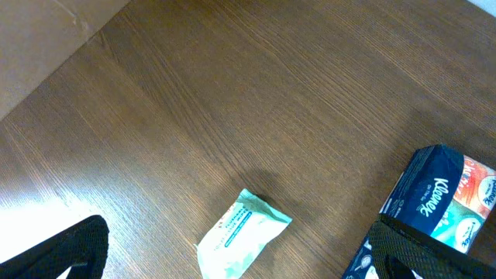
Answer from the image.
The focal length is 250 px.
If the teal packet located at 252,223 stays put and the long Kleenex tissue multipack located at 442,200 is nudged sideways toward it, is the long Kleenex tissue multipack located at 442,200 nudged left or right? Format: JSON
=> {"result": "left"}
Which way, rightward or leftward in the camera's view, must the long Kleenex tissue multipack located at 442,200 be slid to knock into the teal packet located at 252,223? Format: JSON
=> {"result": "leftward"}
